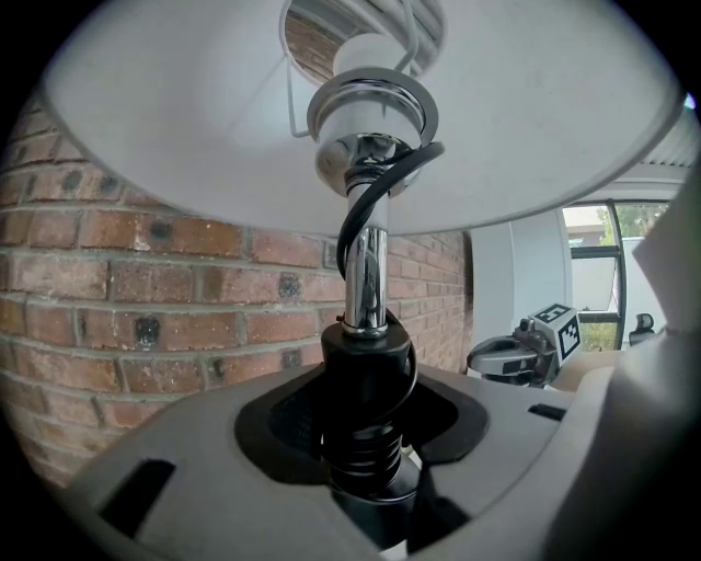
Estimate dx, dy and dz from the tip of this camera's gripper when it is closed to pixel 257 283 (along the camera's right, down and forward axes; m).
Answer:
(-0.141, -0.050, 0.102)

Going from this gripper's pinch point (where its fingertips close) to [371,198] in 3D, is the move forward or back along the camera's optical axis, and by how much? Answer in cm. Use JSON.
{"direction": "back", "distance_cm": 4.6}

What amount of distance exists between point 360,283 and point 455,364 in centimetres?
115.0

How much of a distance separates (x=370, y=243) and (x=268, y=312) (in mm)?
210

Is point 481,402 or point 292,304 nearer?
point 481,402

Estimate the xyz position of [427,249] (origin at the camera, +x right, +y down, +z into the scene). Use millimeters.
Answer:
(274, -117, 579)

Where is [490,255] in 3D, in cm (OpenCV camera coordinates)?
(85.1, -15.6, 85.8)

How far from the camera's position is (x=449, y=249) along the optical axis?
0.768 meters

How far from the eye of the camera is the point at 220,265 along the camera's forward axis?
0.588 ft

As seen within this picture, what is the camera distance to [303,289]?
0.260 meters

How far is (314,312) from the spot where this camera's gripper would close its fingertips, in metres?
0.178

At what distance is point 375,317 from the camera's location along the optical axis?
0.071m

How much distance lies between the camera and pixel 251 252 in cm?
20.6

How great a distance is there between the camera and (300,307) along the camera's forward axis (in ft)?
0.839

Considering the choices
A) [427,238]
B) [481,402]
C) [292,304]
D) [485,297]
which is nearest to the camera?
[481,402]

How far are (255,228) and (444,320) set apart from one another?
784 millimetres

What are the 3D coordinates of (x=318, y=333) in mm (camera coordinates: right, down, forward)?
(-61, 92, 276)

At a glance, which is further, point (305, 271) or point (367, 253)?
point (305, 271)

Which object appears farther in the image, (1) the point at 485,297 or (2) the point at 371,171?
(1) the point at 485,297

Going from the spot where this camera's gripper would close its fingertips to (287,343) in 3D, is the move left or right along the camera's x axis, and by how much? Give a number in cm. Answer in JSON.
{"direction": "left", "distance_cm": 11.1}

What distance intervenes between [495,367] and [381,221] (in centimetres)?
26.6

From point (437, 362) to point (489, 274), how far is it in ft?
2.123

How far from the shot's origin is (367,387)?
0.212 feet

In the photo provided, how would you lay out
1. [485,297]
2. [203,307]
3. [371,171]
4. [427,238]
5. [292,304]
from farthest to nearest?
[485,297]
[427,238]
[292,304]
[203,307]
[371,171]

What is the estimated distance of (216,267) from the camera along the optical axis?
17.5cm

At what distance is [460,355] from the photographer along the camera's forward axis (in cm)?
96.4

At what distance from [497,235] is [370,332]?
47.19 inches
